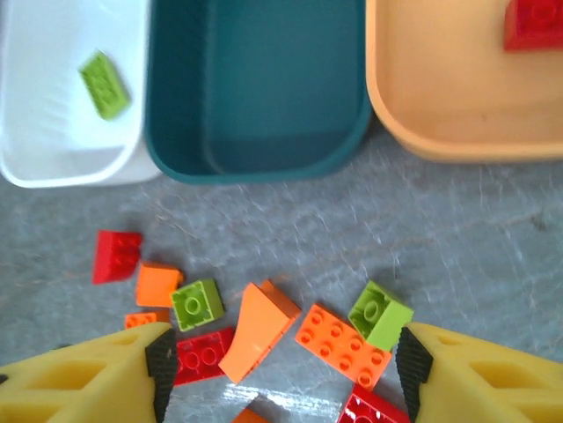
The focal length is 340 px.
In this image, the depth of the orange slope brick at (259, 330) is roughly 24.1 cm.
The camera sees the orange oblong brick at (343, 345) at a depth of 24.2 cm.
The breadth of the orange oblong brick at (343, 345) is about 3.1 cm.
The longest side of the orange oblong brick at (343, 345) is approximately 6.3 cm.
